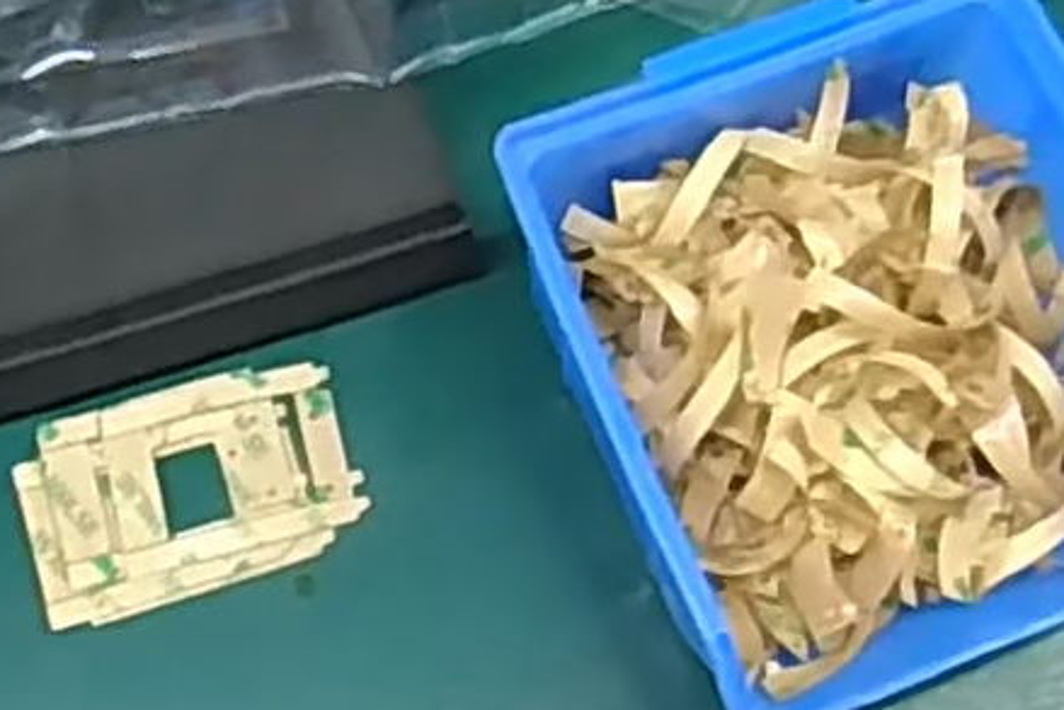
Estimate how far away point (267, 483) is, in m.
0.356
